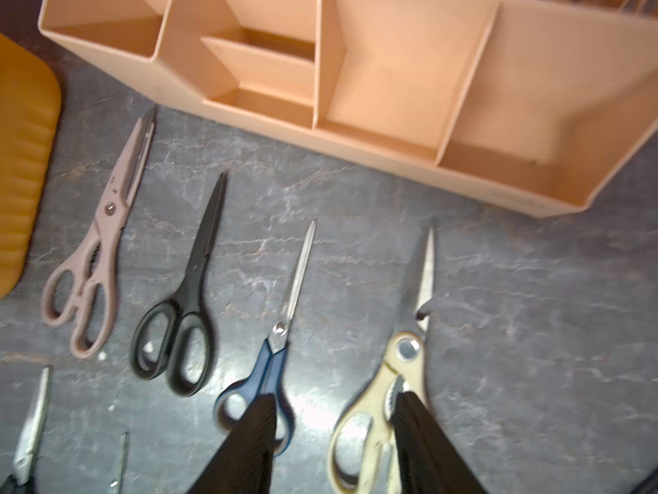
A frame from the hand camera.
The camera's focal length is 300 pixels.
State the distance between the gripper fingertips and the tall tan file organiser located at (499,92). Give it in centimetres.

20.0 cm

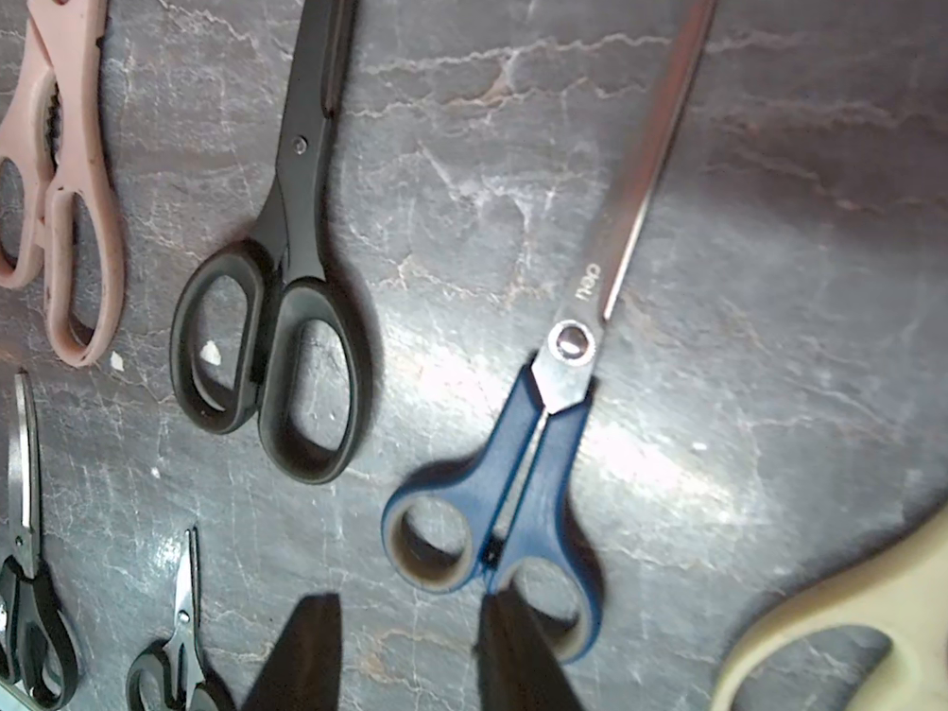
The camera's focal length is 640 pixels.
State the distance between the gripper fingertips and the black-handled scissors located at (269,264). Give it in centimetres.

11.6 cm

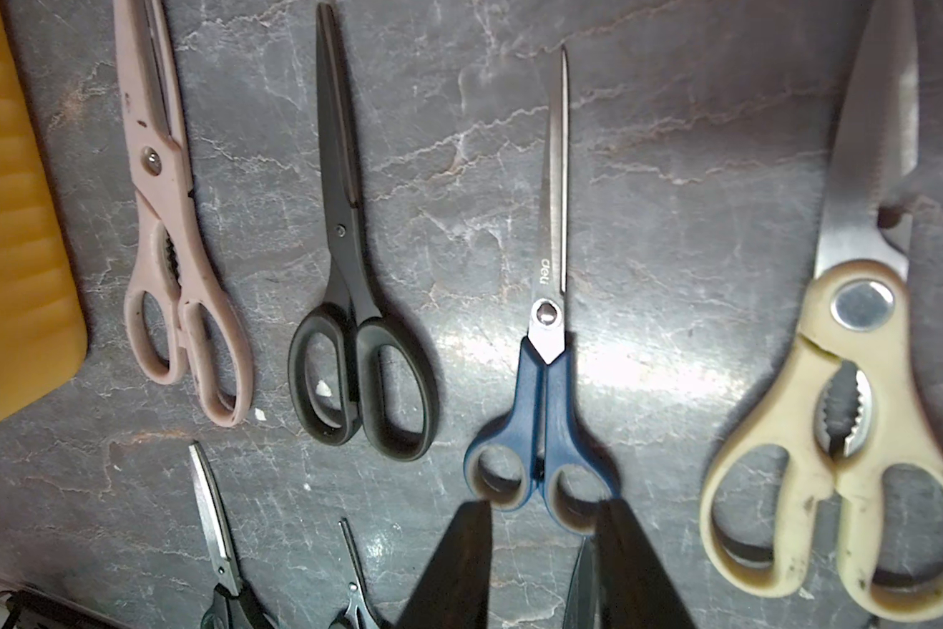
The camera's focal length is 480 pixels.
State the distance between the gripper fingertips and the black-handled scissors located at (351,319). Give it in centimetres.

13.8 cm

